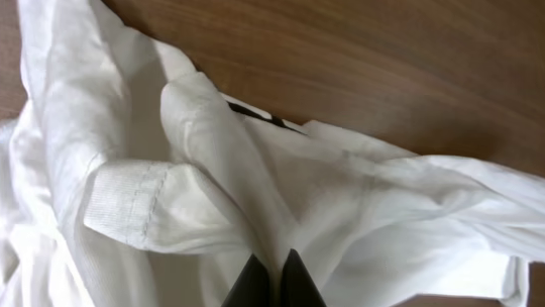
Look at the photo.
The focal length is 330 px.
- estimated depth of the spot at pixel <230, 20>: 241 millimetres.
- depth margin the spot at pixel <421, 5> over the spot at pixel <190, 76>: 71 millimetres.
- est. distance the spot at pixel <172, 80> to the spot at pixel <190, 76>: 13 millimetres.
